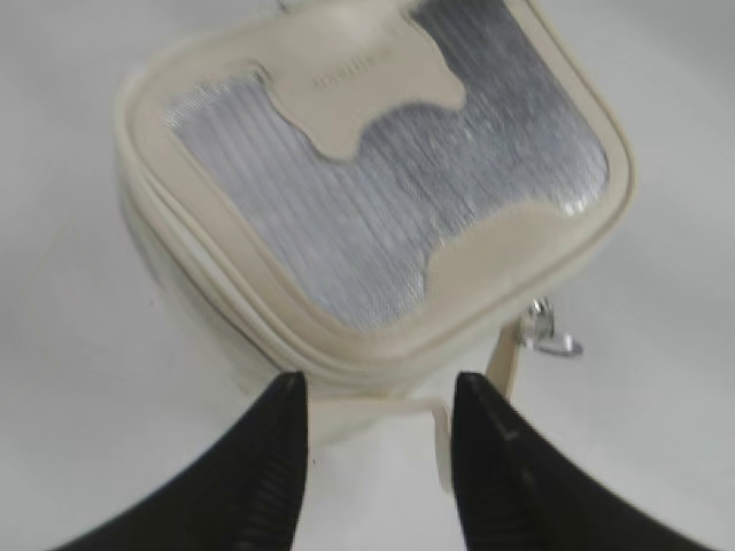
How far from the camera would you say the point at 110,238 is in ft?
0.98

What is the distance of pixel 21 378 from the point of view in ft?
0.87

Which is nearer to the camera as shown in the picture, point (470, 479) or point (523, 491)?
point (523, 491)

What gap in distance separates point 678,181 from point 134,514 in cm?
40.5

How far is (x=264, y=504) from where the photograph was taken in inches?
3.17

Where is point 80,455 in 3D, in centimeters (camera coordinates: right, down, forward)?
(-13.2, 8.9, 25.9)

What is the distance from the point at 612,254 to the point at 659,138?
104mm

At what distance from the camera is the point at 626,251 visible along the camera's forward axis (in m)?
0.36

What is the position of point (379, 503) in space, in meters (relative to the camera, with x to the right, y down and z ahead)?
(0.004, 0.119, 0.276)

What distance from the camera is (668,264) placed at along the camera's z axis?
0.36 metres

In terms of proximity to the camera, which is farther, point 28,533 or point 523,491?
point 28,533

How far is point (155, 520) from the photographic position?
0.07 meters

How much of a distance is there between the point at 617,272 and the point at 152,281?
272 millimetres

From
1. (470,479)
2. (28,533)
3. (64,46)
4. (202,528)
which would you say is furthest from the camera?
(64,46)

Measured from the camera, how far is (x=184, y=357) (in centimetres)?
28.4

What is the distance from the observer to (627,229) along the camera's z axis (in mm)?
364

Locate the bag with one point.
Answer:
[379, 195]

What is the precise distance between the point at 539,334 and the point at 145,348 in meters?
0.21
